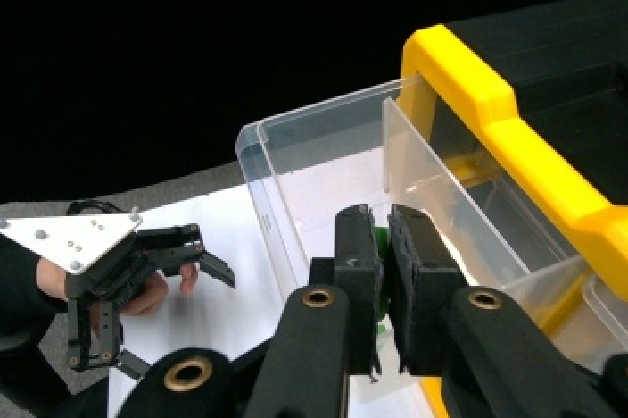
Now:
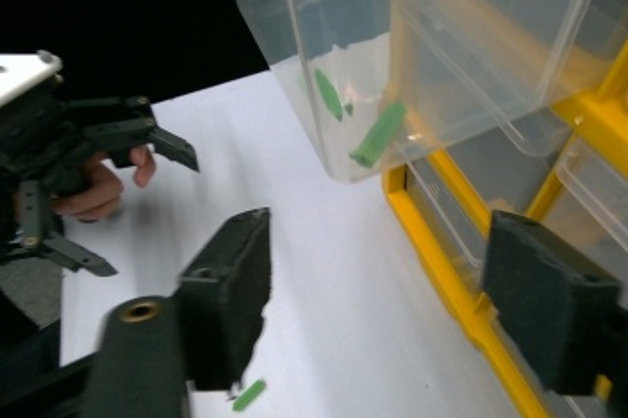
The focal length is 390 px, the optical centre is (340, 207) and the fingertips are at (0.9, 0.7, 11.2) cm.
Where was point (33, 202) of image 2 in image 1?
[108, 321]
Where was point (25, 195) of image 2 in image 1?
[103, 314]
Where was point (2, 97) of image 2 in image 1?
[102, 252]
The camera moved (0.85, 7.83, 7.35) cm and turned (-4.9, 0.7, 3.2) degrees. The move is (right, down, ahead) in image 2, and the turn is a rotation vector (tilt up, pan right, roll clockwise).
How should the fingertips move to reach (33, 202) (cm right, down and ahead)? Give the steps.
In image 1: (108, 321)
Lens distortion: small
Corrected for the turn = (108, 321) rotated by (4.9, -0.7, -3.2) degrees = (113, 299)
Parallax in y = 299 - 202 = 97 px
Pixels from centre = 299 - 207 = 92 px
Depth = (focal length × move down - pixels from centre × move ahead) / parallax = (390 × 7.83 - 92 × 7.35) / 97 = (3053.7 - 676.2) / 97 = 2377.5 / 97 = 24.5 cm
Right of the camera ≈ -19.6 cm
Down from the camera ≈ -0.3 cm
From the fingertips = (right, down, depth) - fingertips = (-19.6, -0.3, 24.5) - (0.9, 0.7, 11.2) = (-20.5, -1.0, 13.3) cm
Would closing now pinch that exact spot? no
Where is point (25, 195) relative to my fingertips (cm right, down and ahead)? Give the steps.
In image 1: (103, 314)
Lens distortion: small
Corrected for the turn = (103, 314) rotated by (4.9, -0.7, -3.2) degrees = (107, 292)
Parallax in y = 292 - 195 = 97 px
Pixels from centre = 292 - 207 = 85 px
Depth = (focal length × move down - pixels from centre × move ahead) / parallax = (390 × 7.83 - 85 × 7.35) / 97 = (3053.7 - 624.75) / 97 = 2428.95 / 97 = 25.0 cm
Right of the camera ≈ -20.5 cm
Down from the camera ≈ -0.8 cm
From the fingertips = (right, down, depth) - fingertips = (-20.5, -0.8, 25.0) - (0.9, 0.7, 11.2) = (-21.4, -1.5, 13.8) cm
Would closing now pinch that exact spot? no
